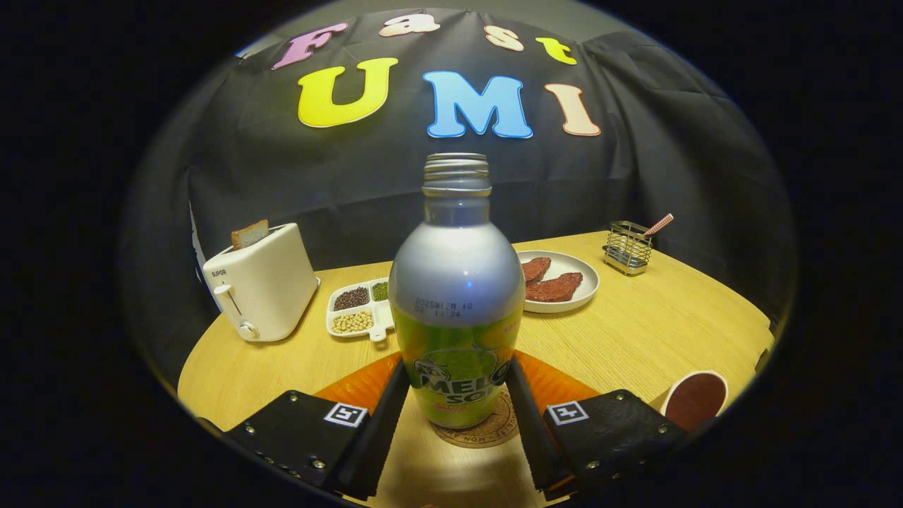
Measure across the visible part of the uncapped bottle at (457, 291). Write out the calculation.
Actual size ≈ 5.7 cm
Endpoints: (389, 291), (525, 291)
Size in the image = 525 − 389 = 136 px
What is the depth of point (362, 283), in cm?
37.2
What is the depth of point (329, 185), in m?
0.485
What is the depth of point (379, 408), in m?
0.076
